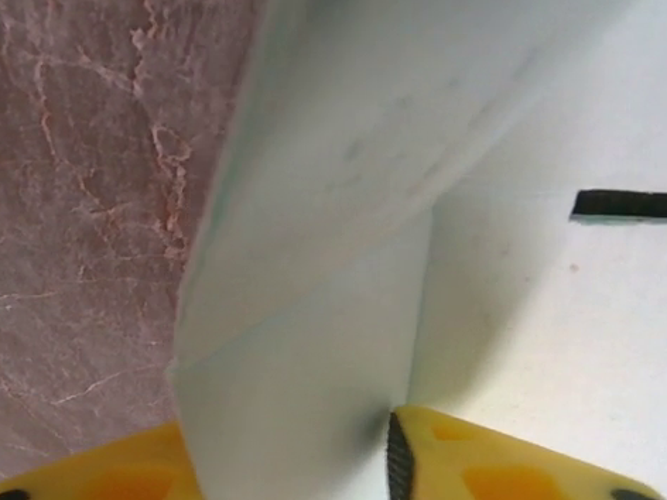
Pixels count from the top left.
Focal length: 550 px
closer to camera: point column 643, row 246 or point column 38, row 334?
a: point column 643, row 246
b: point column 38, row 334
a: point column 643, row 246
State how much farther from the camera point column 67, row 146 is than point column 563, row 499.
a: 43 mm
b: 22 mm
b: 22 mm
I'd like to know the distance between point column 67, row 146 and point column 563, row 499.
a: 85 mm
b: 165 mm
a: 85 mm
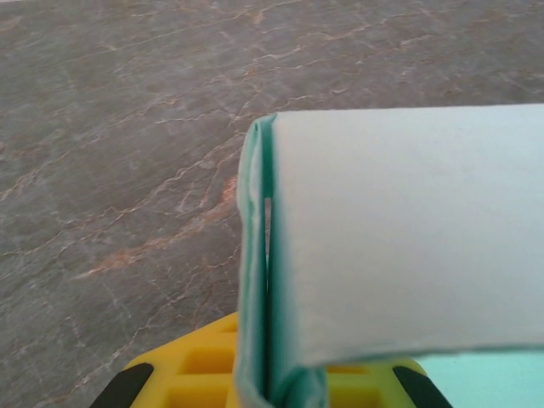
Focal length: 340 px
closer to camera: point column 309, row 59 or point column 329, row 219?
a: point column 329, row 219
b: point column 309, row 59
a: point column 329, row 219
State how much farther from the camera point column 168, row 144 is than point column 206, row 274.
a: 50 mm
b: 88 mm
c: 153 mm
d: 29 mm
a: 50 mm
I'd like to know the distance between point column 329, row 219 and point column 505, row 100.
a: 67 mm
b: 107 mm
c: 170 mm
d: 272 mm
d: 272 mm
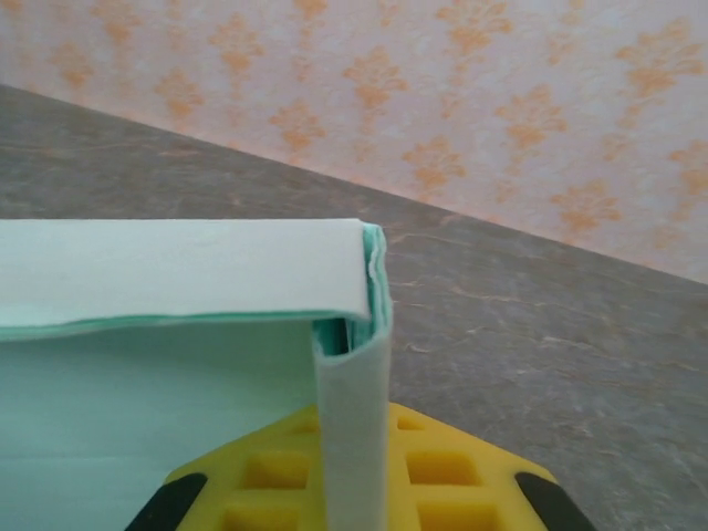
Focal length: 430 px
closer to camera: point column 186, row 406 or point column 406, row 154?
a: point column 406, row 154
b: point column 186, row 406
b: point column 186, row 406
State how much farther from the camera point column 206, row 373 is than point column 418, row 418.
a: 34 mm
b: 62 mm
a: 34 mm
I'd like to know the distance between point column 418, row 418 and point column 126, row 382.
a: 84 mm
b: 49 mm
a: 84 mm
